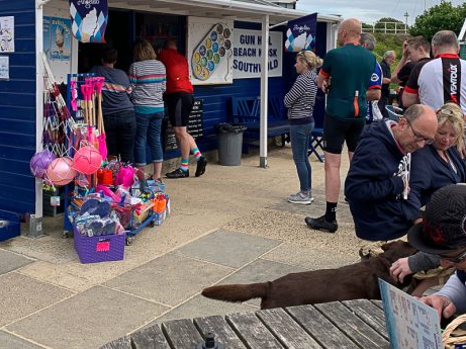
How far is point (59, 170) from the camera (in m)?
5.039
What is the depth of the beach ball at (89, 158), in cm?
506.6
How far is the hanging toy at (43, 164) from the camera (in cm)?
516.4
